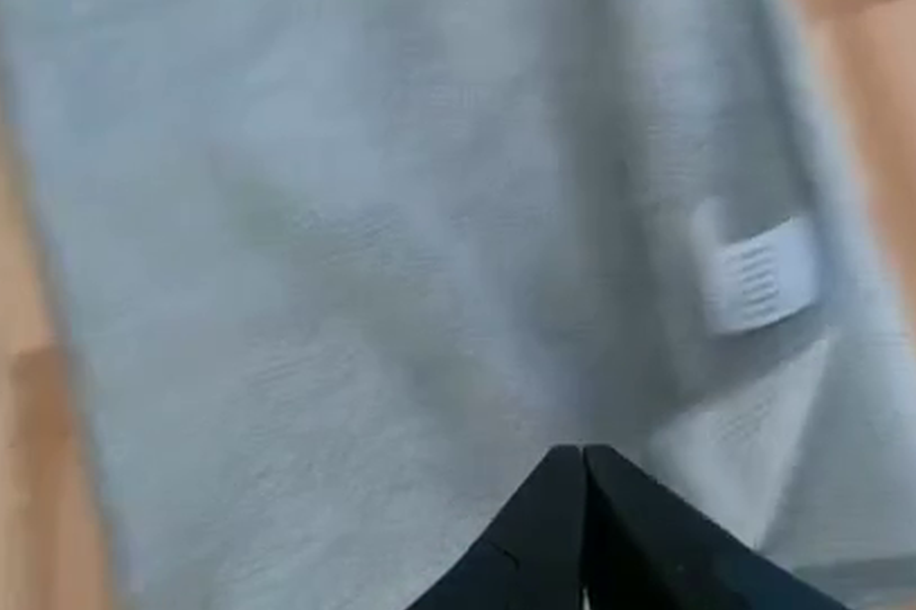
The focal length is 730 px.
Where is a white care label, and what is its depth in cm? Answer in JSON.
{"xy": [761, 268], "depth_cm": 17.2}
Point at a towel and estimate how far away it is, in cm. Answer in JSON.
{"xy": [426, 169], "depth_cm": 18.7}
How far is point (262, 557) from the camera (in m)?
0.169
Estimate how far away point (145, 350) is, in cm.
18.4
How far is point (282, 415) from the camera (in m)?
0.176
